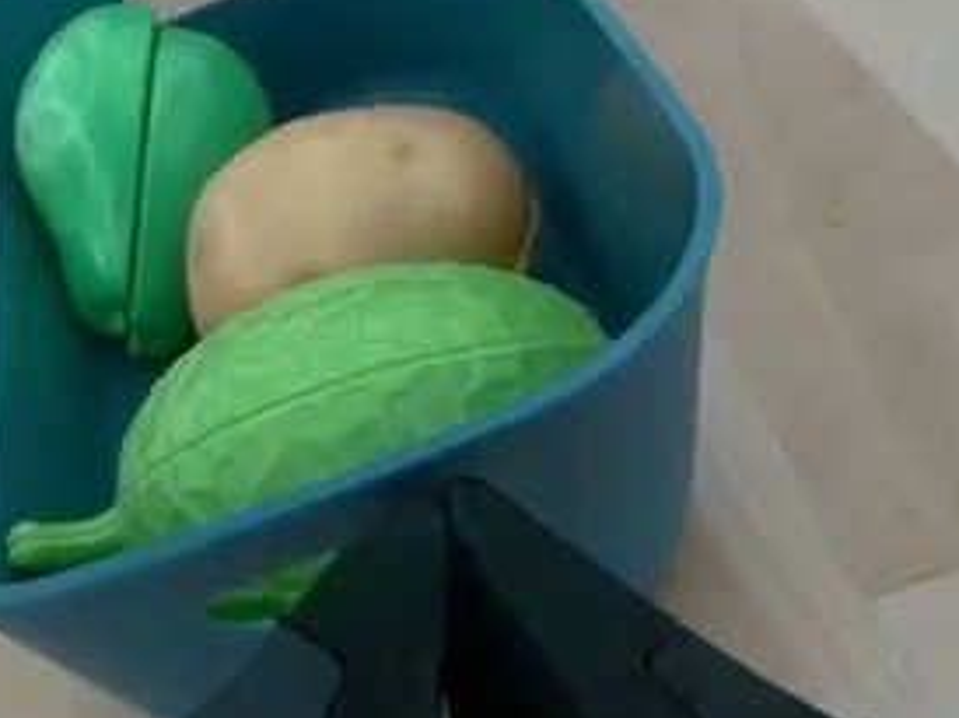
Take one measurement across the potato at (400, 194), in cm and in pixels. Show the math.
Actual size ≈ 5.3 cm
Edges: (191, 239), (519, 170)
Apparent size = √((519 - 191)² + (239 - 170)²) = 335 px
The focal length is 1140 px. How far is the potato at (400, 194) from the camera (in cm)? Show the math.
Depth = focal length × actual size / apparent size = 1140 × 5.3 / 335 = 18.0 cm
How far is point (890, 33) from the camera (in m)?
0.21
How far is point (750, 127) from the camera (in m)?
0.21
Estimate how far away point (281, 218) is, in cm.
17.3
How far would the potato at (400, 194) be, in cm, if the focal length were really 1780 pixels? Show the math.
Depth = focal length × actual size / apparent size = 1780 × 5.3 / 335 = 28.2 cm
